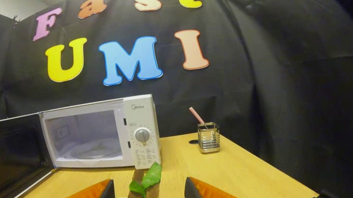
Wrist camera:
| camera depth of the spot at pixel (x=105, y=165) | 44 cm |
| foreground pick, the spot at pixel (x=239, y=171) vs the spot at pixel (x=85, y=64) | the spot at pixel (x=239, y=171) |
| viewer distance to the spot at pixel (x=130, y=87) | 85 cm |
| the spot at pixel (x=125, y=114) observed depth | 41 cm |
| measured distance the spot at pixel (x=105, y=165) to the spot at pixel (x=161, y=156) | 21 cm |
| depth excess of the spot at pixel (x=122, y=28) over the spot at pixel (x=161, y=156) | 31 cm |
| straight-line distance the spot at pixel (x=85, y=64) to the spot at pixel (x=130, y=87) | 33 cm |
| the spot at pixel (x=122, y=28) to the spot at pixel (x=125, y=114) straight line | 73 cm |
